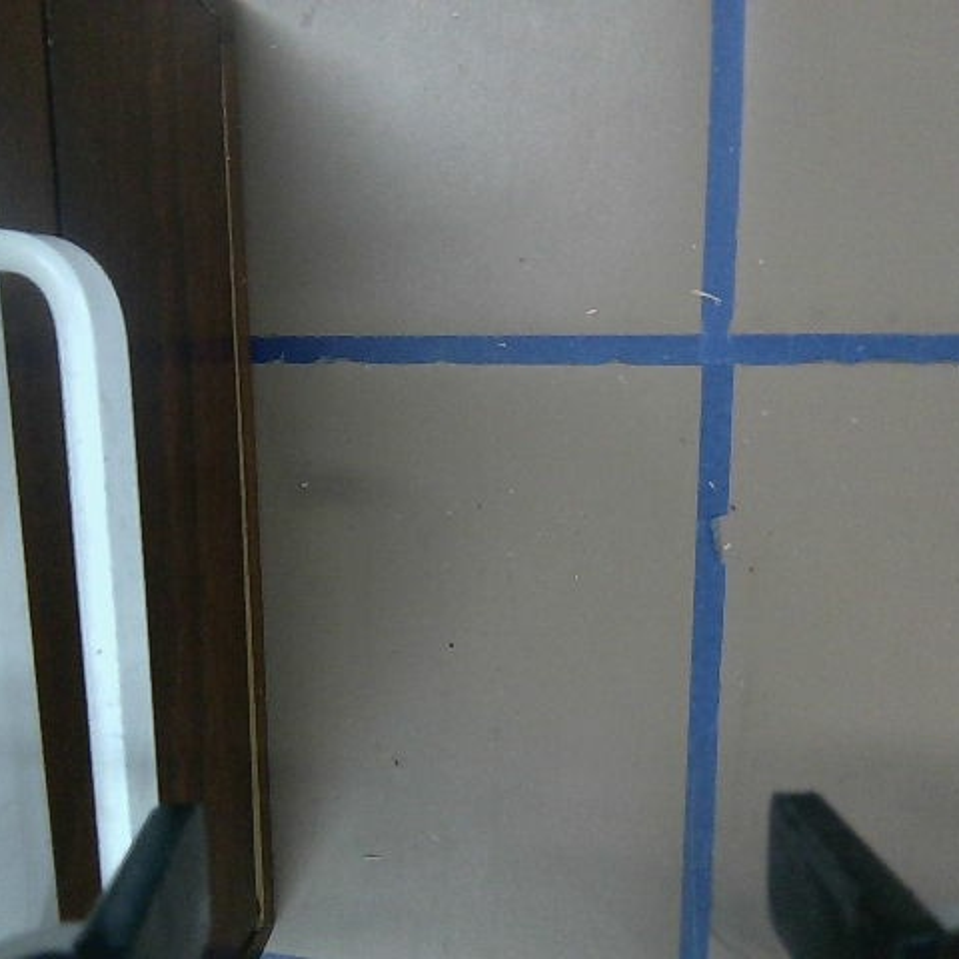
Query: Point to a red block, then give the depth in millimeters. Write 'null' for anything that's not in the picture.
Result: null
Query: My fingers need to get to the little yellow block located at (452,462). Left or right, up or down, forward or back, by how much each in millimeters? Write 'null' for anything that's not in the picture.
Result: null
